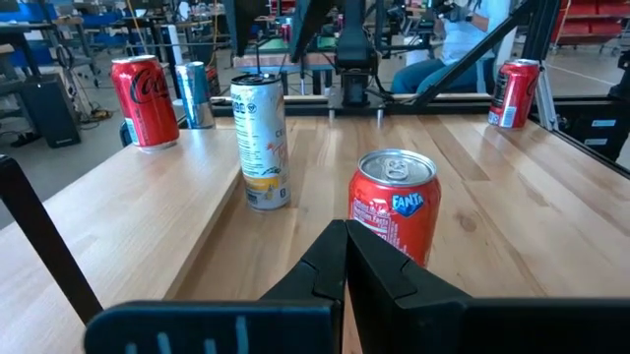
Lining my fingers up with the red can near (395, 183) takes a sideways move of 40 millimetres to the right.
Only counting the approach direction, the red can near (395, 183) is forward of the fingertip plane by 95 millimetres.
